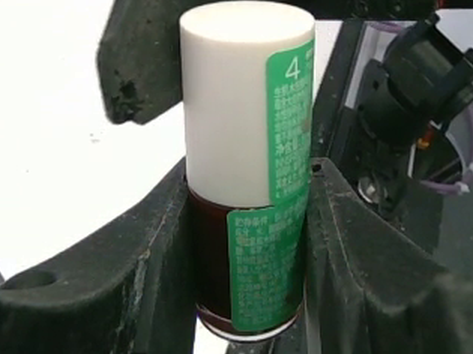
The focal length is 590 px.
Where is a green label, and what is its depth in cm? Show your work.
Pixel: (266, 251)
Endpoints: (230, 262), (302, 262)
Span in pixels = 302 − 230 = 72 px
Physical span ≈ 1.4 cm
Depth = focal length × physical span / span in pixels = 590 × 1.4 / 72 = 11.5 cm
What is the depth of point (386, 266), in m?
0.080
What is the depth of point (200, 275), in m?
0.117
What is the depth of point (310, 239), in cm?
11.1
